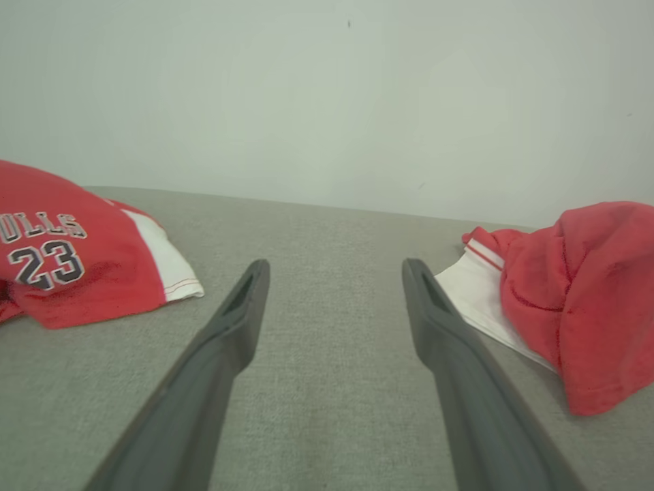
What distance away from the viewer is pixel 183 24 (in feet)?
1.699

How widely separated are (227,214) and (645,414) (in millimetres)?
440

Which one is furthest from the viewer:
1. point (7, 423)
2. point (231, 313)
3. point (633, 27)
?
point (633, 27)

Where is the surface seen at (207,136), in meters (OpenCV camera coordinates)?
(-0.212, -0.193, 0.596)

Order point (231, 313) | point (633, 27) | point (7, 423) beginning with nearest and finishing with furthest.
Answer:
1. point (231, 313)
2. point (7, 423)
3. point (633, 27)

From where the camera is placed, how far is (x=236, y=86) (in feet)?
1.847

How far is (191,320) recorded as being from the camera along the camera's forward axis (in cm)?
24.7

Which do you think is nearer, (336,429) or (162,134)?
(336,429)

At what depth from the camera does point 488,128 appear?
2.035 ft

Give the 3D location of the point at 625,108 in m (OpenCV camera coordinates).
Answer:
(0.574, -0.265, 0.611)

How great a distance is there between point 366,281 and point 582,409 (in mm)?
188

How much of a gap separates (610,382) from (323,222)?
0.314 metres

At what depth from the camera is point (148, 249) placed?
0.270 metres

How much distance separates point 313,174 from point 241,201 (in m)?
0.215

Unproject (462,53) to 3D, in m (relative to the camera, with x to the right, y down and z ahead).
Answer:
(0.230, -0.326, 0.561)

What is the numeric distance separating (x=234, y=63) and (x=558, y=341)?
0.581 meters

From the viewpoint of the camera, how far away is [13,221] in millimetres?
222

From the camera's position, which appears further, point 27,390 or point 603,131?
point 603,131

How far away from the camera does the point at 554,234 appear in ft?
0.919

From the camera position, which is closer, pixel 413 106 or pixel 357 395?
pixel 357 395

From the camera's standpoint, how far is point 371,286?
1.012ft

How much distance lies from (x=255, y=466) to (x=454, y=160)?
622 millimetres

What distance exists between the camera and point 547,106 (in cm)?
60.7
